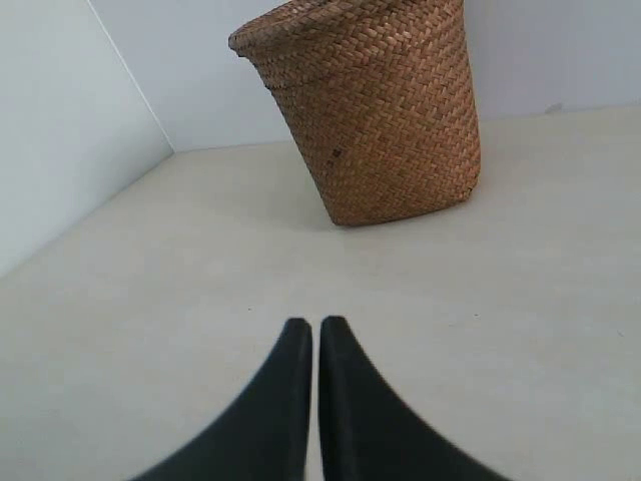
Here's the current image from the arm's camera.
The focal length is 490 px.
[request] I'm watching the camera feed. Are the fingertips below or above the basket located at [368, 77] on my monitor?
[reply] below
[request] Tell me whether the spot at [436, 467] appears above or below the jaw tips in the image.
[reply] below
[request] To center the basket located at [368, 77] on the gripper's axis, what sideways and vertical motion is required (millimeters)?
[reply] right 50 millimeters, then up 37 millimeters
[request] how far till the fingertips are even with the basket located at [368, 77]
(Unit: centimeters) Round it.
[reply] 37 centimeters
